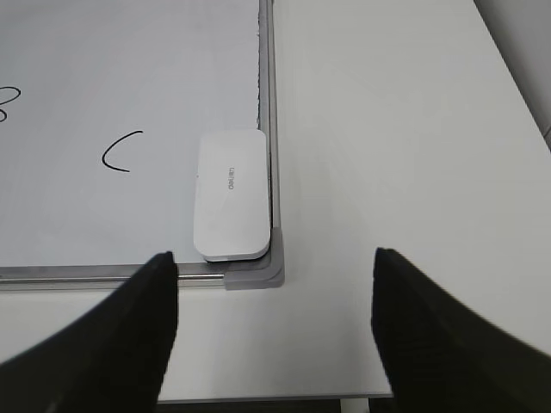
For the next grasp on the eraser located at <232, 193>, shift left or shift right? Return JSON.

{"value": "left"}

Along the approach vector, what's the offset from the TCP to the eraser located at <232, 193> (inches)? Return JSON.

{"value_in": 9.6}

